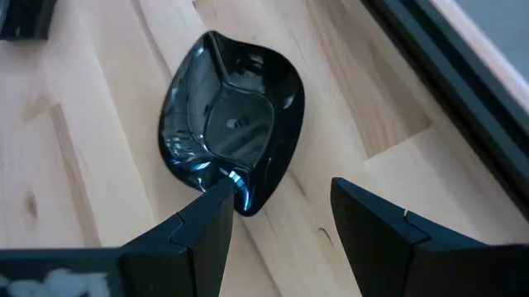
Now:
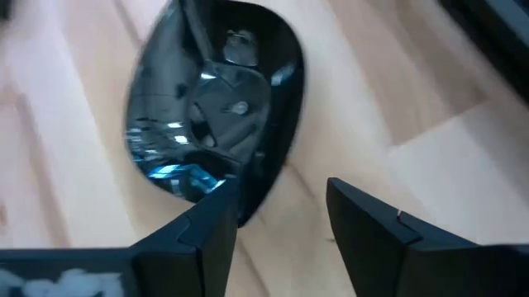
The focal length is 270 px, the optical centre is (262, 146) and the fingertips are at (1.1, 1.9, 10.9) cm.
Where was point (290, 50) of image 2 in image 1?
[294, 85]
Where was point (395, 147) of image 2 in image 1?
[369, 159]
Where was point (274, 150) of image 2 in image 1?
[278, 159]
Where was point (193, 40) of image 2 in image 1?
[217, 73]
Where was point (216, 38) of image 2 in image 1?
[232, 70]
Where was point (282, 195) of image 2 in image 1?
[283, 194]
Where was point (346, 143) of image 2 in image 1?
[333, 154]
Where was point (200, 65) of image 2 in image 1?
[219, 90]
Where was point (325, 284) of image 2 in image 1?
[320, 273]
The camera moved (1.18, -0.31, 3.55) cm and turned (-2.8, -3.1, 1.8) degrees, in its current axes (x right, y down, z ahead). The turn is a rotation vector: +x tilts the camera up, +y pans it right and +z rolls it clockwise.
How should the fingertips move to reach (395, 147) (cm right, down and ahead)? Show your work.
Same point in image 1: (369, 159)
Lens distortion: small
Without the rotation = (369, 159) rotated by (2.8, 3.1, -1.8) degrees = (386, 142)
Parallax in x = 386 - 395 = -9 px, too small to triangulate
Estimated depth ≈ 11.3 cm
Right of the camera = (x - centre x) × depth / focal length = (395 - 262) × 11.3 / 270 = 5.6 cm
Down from the camera = (y - centre y) × depth / focal length = (147 - 146) × 11.3 / 270 = 0.0 cm
Offset = (right, down, depth) - fingertips = (5.6, 0.0, 11.3) - (1.1, 1.9, 10.9) = (4.5, -1.9, 0.4) cm
Between the fingers? maybe
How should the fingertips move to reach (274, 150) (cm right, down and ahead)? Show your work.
Same point in image 1: (278, 159)
Lens distortion: small
Without the rotation = (278, 159) rotated by (2.8, 3.1, -1.8) degrees = (293, 145)
Parallax in x = 293 - 274 = 19 px
Pixels from centre = 293 - 262 = 31 px
Depth = (focal length × move right - pixels from centre × move ahead) / parallax = (270 × 1.18 - 31 × 3.55) / 19 = (318.6 - 110.05) / 19 = 208.55 / 19 = 11.0 cm
Right of the camera = (x - centre x) × depth / focal length = (274 - 262) × 11.0 / 270 = 0.5 cm
Down from the camera = (y - centre y) × depth / focal length = (150 - 146) × 11.0 / 270 = 0.2 cm
Offset = (right, down, depth) - fingertips = (0.5, 0.2, 11.0) - (1.1, 1.9, 10.9) = (-0.6, -1.7, 0.1) cm
Between the fingers? maybe
